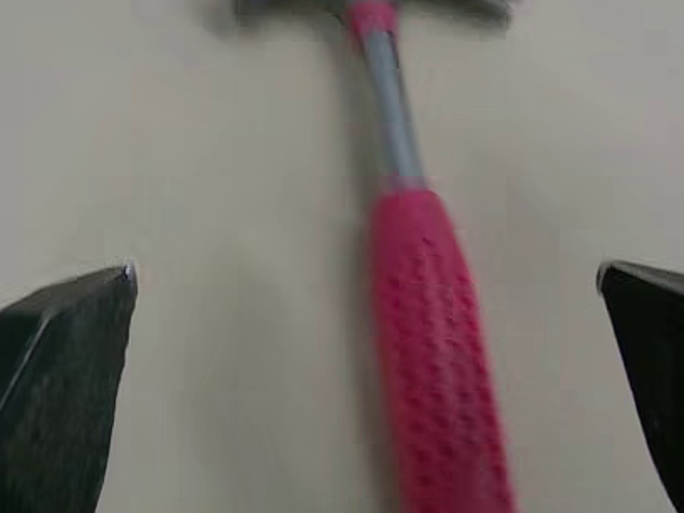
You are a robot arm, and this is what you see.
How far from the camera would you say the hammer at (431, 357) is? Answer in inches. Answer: 5
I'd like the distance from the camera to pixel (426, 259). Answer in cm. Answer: 14
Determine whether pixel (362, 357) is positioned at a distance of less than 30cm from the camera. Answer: yes
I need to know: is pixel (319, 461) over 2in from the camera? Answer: yes
